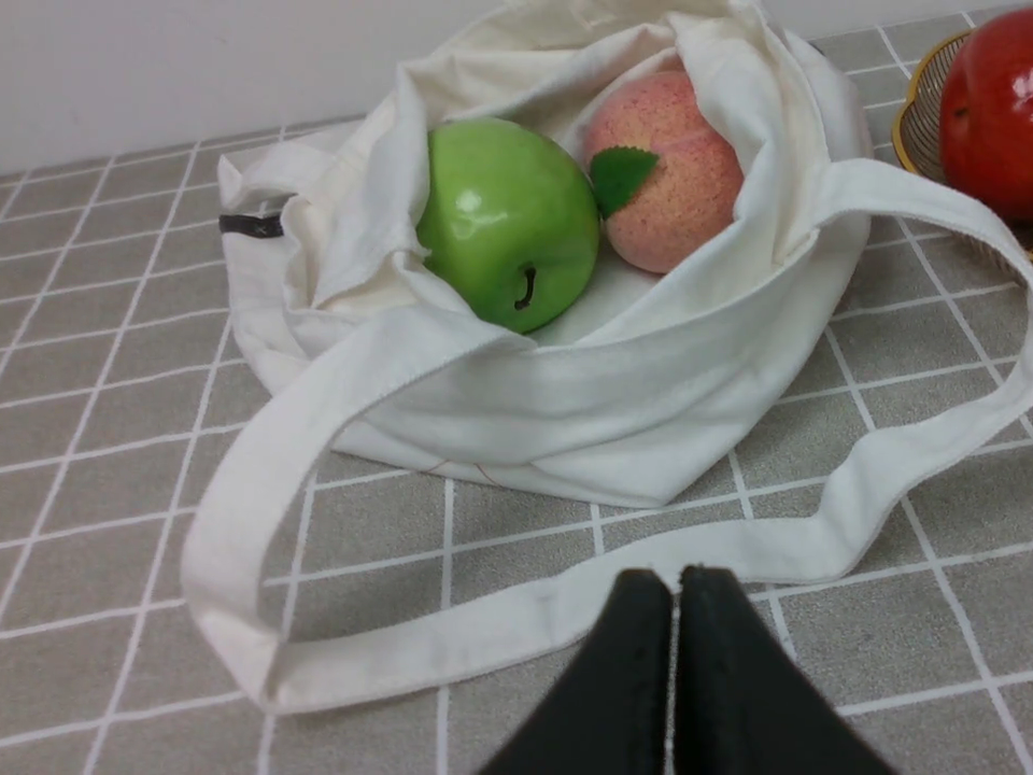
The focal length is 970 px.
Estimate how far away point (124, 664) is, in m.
0.286
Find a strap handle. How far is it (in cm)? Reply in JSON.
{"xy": [906, 473], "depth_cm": 28.0}
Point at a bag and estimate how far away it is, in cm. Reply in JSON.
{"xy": [606, 398], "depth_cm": 29.6}
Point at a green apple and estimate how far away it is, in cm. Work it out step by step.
Position in the image: (504, 216)
Edges: (422, 215), (598, 238)
Span in the image = sqrt((598 - 422)^2 + (238 - 215)^2) = 177 px
True span: about 6.6 cm
Depth = focal length * true span / span in the image = 970 * 6.6 / 177 = 36.2 cm
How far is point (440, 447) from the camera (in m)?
0.310
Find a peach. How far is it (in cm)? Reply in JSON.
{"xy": [671, 178], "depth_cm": 35.3}
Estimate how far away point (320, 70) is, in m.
0.529
